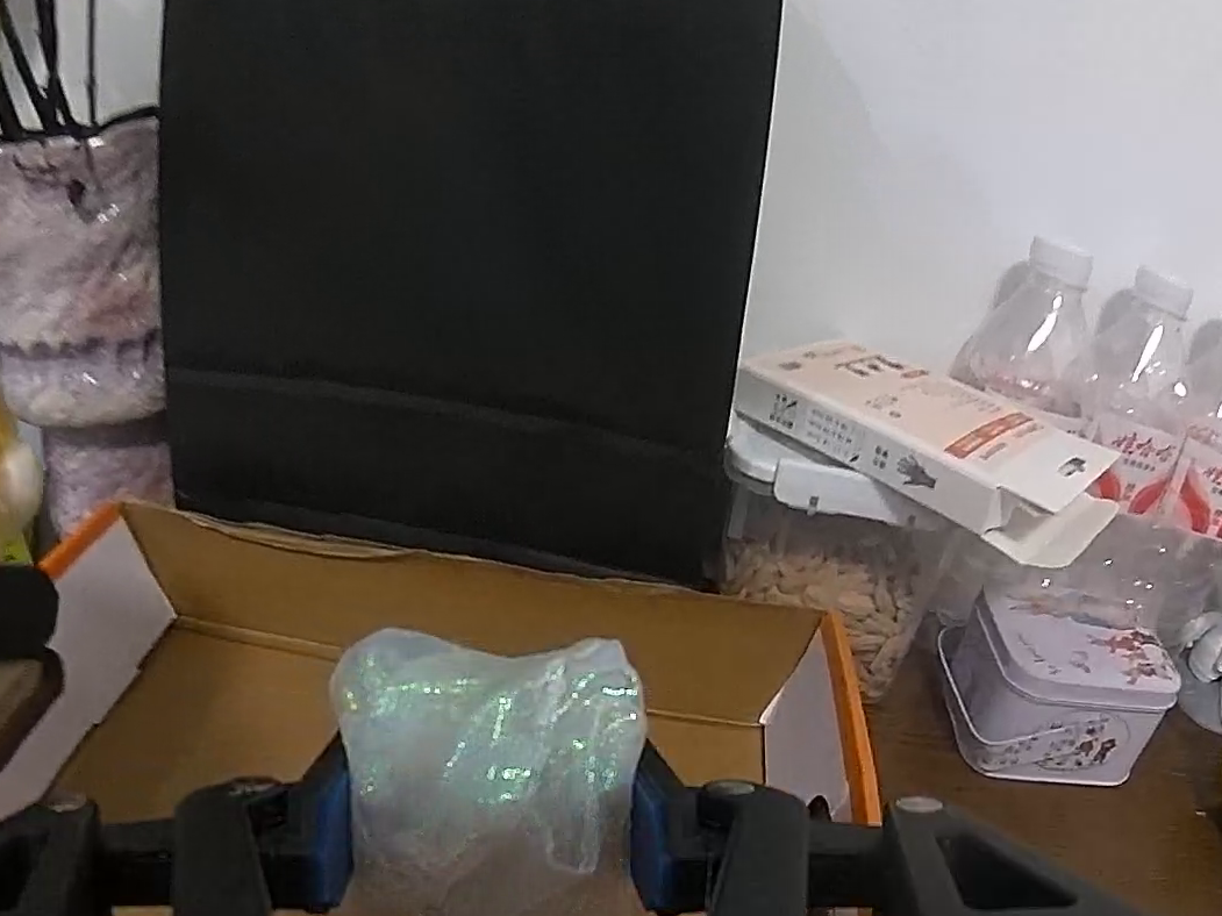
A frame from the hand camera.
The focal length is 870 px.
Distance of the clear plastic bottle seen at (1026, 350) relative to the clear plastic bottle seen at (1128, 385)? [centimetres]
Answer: 6.4 cm
